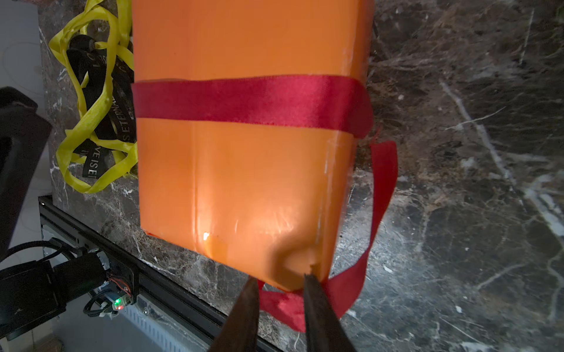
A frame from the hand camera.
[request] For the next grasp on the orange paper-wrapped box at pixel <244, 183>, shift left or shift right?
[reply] Left
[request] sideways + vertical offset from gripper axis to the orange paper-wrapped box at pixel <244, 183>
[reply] Left by 0.019 meters, then up by 0.038 meters
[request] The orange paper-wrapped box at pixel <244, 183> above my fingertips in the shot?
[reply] Yes
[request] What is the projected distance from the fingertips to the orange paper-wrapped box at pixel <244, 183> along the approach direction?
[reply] 0.027 meters
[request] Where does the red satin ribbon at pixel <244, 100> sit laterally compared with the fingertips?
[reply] Left by 0.018 meters
